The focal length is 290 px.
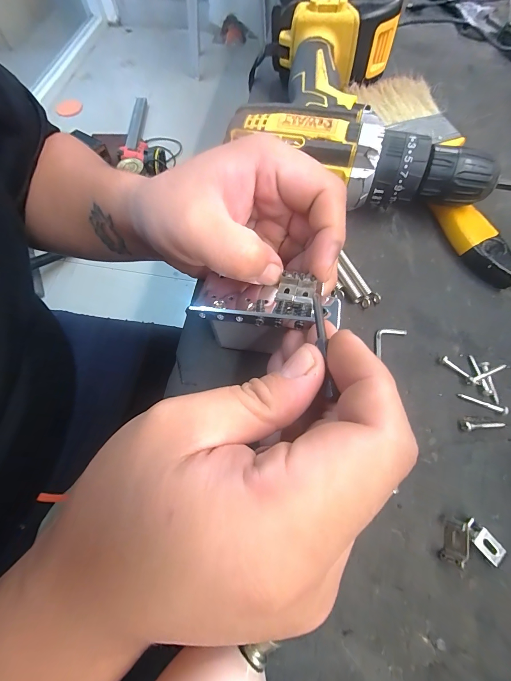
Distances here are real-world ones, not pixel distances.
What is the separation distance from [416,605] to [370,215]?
0.258 m

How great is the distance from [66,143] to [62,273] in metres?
1.026

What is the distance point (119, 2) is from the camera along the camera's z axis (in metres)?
1.764

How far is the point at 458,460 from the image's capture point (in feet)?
0.552

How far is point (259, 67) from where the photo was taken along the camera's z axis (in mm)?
301

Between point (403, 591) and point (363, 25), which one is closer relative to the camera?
point (403, 591)

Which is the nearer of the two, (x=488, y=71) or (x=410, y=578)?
(x=410, y=578)

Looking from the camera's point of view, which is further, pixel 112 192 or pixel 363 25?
pixel 363 25

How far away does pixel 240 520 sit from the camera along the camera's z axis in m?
0.068

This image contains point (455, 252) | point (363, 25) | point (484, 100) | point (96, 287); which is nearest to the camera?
point (455, 252)

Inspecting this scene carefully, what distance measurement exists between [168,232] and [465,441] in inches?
8.25

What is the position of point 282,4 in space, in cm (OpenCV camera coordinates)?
(2.4, -30.0, 25.6)

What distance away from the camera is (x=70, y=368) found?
0.333 metres

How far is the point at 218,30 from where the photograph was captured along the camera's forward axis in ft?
5.764

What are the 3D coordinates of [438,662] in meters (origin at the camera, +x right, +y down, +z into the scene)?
(0.085, 0.150, 0.134)

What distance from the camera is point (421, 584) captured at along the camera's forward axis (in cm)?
14.6

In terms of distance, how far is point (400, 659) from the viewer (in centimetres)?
13.5

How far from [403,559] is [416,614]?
0.022m

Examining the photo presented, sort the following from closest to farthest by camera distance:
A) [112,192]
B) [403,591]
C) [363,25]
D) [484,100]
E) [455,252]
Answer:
1. [403,591]
2. [112,192]
3. [455,252]
4. [363,25]
5. [484,100]

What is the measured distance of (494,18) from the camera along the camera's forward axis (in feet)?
1.137

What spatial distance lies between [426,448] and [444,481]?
0.75 inches

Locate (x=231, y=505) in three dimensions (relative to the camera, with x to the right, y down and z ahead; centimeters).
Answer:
(-0.6, 4.1, 7.1)

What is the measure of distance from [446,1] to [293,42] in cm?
28.1
